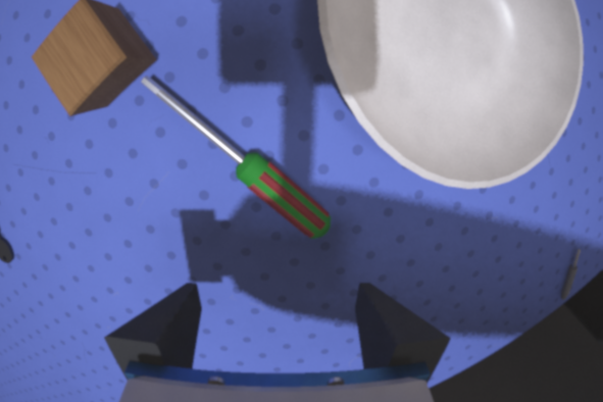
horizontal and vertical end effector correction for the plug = right by 244 mm; down by 39 mm
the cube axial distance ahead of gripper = 10 mm
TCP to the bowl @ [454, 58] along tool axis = 44 mm
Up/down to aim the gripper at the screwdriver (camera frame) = up
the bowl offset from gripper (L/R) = right by 86 mm
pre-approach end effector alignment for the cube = left by 72 mm; up by 102 mm
